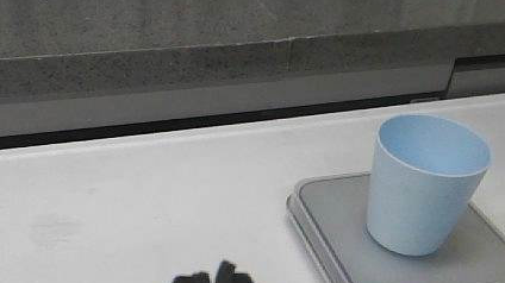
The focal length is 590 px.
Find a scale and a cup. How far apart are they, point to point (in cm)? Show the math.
Scale: at (435, 271), depth ~ 41.4 cm
Cup: at (424, 184), depth ~ 37.3 cm
Gap in the image plane ~ 6.5 cm
Depth gap = 41.4 - 37.3 = 4.1 cm
Total distance = sqrt(gap in the image plane**2 + depth gap**2) = sqrt(6.5**2 + 4.1**2) = 7.7 cm
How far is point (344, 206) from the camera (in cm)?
46.7
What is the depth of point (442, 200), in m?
0.379
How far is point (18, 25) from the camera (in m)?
0.561
